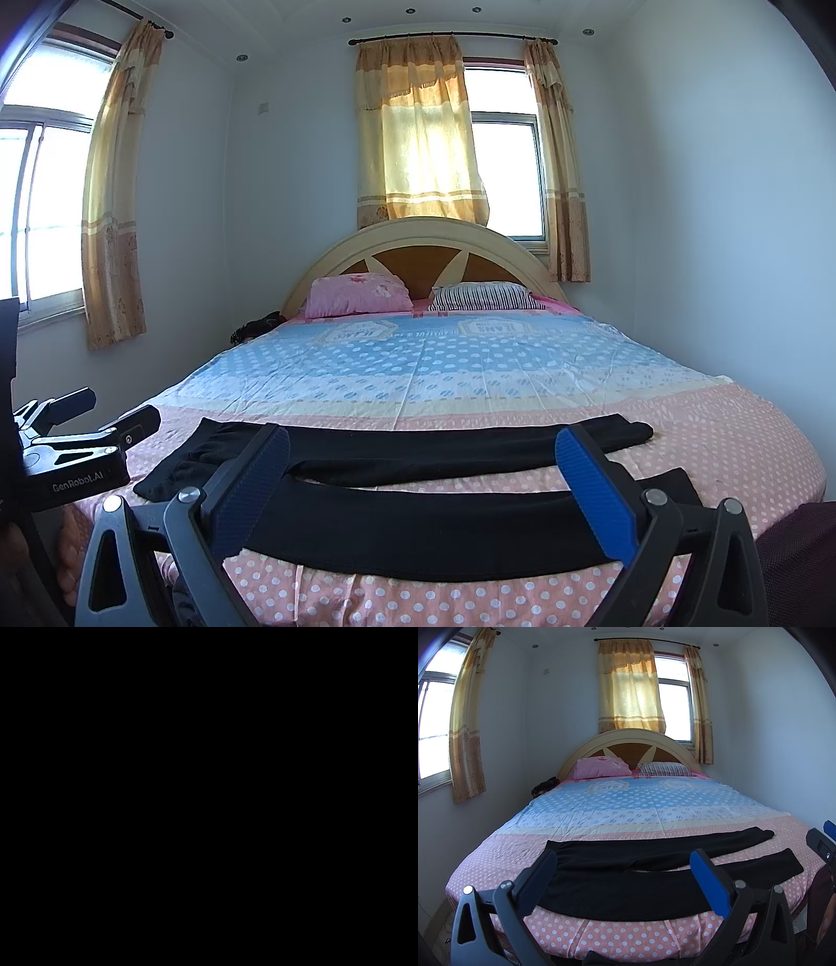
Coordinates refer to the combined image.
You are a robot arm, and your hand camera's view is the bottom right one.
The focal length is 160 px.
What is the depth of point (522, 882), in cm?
6.9
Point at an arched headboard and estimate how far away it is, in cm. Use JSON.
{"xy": [627, 741], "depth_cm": 189.5}
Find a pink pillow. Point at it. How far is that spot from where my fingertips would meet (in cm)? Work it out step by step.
Where the fingertips would meet: pixel (621, 846), depth ≈ 13.1 cm
Pink pillow: pixel (602, 767), depth ≈ 158.5 cm
Forward = object depth - fingertip depth = 158.5 - 13.1 = 145.4 cm
Right of the fingertips ≈ -20.3 cm
Down from the fingertips ≈ -41.5 cm
Total distance = √(forward² + right² + down²) = √(145.4² + (-20.3)² + (-41.5)²) = 152.6 cm
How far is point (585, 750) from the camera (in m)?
1.931
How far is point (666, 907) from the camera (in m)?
0.277
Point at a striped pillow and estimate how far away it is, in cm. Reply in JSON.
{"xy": [665, 768], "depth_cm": 170.2}
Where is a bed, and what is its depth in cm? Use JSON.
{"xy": [653, 807], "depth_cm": 83.6}
